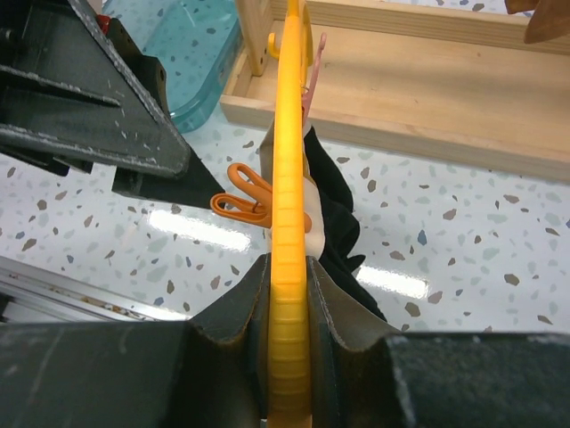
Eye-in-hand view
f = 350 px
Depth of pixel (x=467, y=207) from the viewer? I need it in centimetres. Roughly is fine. From the viewpoint of this photo, pixel (x=467, y=207) is 49 cm away.
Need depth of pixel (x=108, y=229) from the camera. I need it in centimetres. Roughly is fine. The depth of pixel (x=108, y=229) is 55 cm.
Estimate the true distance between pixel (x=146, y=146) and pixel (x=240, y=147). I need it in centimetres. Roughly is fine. The distance from pixel (x=146, y=146) to pixel (x=240, y=147) is 44 cm.
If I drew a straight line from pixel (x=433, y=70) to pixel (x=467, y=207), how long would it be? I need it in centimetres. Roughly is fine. The straight-line distance between pixel (x=433, y=70) and pixel (x=467, y=207) is 24 cm.
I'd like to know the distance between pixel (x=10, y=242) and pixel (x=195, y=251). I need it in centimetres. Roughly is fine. The estimated distance from pixel (x=195, y=251) to pixel (x=10, y=242) is 31 cm.
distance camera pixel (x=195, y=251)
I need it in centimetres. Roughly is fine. From where the picture was taken, pixel (x=195, y=251) is about 52 cm away.
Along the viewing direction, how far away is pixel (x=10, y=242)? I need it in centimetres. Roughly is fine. Pixel (x=10, y=242) has a depth from the camera of 56 cm.
